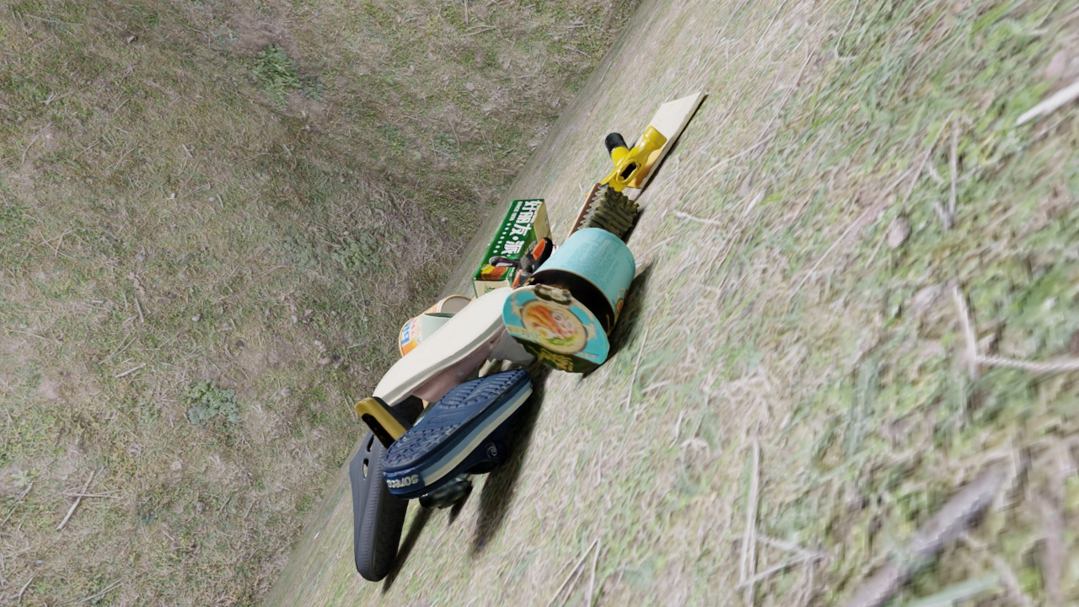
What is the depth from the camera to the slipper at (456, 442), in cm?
83.8
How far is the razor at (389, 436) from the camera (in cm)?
92.1
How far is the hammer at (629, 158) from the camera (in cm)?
111.9
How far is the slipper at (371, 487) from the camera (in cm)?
106.0
